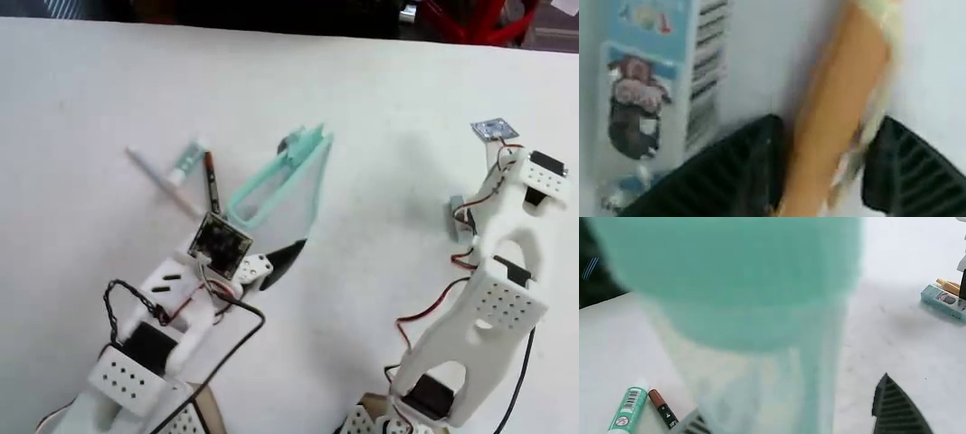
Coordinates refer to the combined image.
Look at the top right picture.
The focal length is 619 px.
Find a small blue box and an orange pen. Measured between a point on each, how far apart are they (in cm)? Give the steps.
Small blue box: pixel (656, 57), depth ≈ 11.8 cm
Orange pen: pixel (838, 93), depth ≈ 12.6 cm
Difference in the image plane ≈ 3.5 cm
Depth difference = 12.6 - 11.8 = 0.8 cm
Distance = √(difference in the image plane² + depth difference²) = √(3.5² + 0.8²) = 3.6 cm
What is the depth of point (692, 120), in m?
0.126
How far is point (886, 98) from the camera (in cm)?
12.9
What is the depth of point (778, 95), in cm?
13.6
